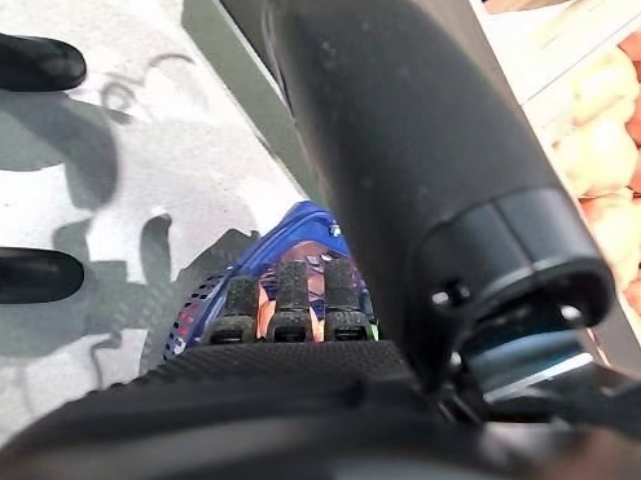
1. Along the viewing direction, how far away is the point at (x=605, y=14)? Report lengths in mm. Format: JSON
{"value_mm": 227}
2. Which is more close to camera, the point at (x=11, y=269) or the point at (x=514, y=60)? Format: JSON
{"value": "point at (x=514, y=60)"}
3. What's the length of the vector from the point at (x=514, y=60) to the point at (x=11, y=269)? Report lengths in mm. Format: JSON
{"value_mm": 584}
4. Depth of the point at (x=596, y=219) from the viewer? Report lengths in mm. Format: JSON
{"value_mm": 276}
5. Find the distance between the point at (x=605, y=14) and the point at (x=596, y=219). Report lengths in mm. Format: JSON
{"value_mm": 133}
